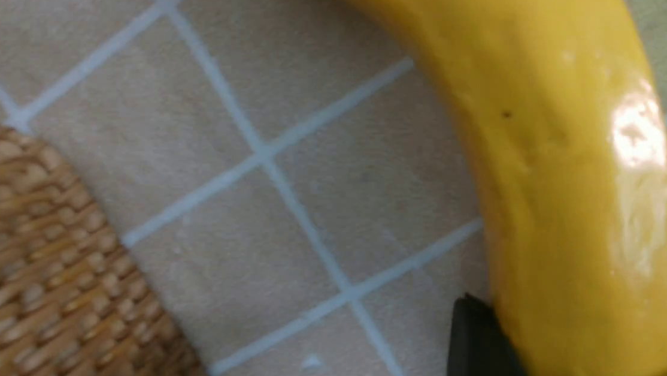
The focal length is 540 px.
What's the distance from my viewpoint to pixel column 279, row 193? Use m.
=> 0.137
Give the depth of the yellow banana @ column 561, row 163 relative to the camera. Use m.
=> 0.083
Pixel column 469, row 318 is it farther from camera than pixel column 248, row 179? Write 1 for yes and 0 for no.
=> 0
For this image, determine the depth of pixel column 453, row 62. Use m.
=> 0.088
